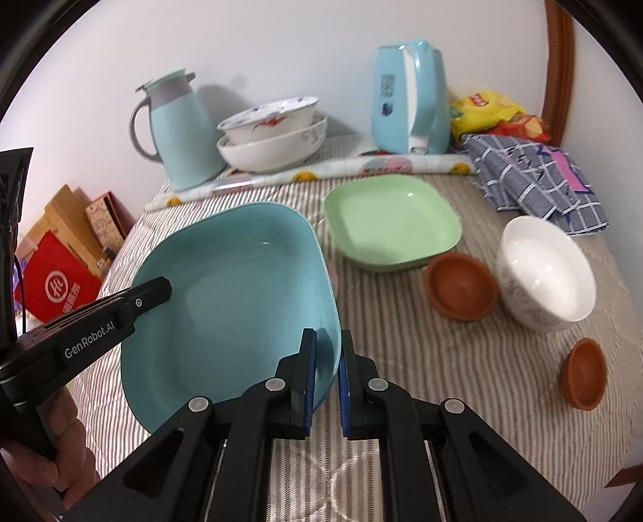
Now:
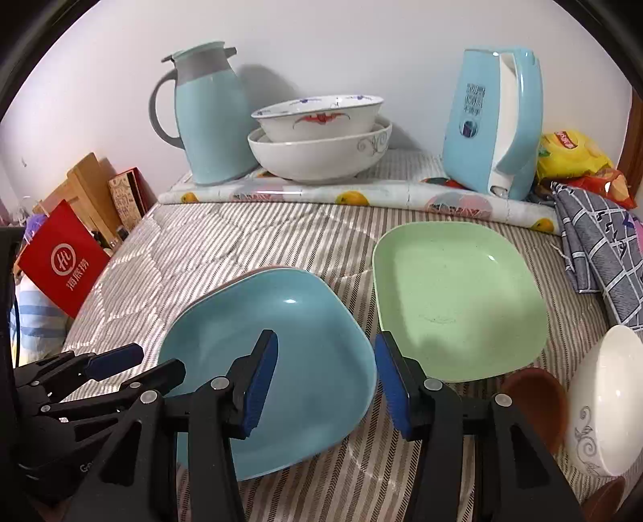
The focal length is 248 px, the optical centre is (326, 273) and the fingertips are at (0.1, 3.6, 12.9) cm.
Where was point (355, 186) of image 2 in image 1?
[304, 168]
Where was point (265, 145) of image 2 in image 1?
[231, 148]
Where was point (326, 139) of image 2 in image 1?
[278, 136]
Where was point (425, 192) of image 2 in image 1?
[358, 161]
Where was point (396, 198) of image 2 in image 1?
[336, 170]
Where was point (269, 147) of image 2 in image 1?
[235, 150]
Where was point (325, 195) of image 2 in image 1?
[283, 178]
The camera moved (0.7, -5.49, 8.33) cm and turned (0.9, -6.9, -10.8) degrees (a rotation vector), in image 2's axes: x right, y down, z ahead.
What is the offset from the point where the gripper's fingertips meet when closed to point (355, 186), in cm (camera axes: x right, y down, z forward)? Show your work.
Match in image 1: (304, 168)
Lens distortion: too large to triangulate
Depth ≈ 26.7 cm
Right of the camera ≈ 3.2 cm
Down from the camera ≈ -9.8 cm
Offset = (right, down, depth) - fingertips = (3.2, -9.8, 26.7) - (0.1, 3.6, 12.9) = (3.1, -13.4, 13.8) cm
Between the fingers? no
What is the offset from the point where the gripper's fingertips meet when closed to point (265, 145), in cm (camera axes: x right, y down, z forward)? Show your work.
Match in image 1: (231, 148)
Lens distortion: too large to triangulate
Depth ≈ 24.2 cm
Right of the camera ≈ -6.8 cm
Down from the camera ≈ -14.2 cm
Offset = (right, down, depth) - fingertips = (-6.8, -14.2, 24.2) - (0.1, 3.6, 12.9) = (-6.9, -17.8, 11.3) cm
Between the fingers? no
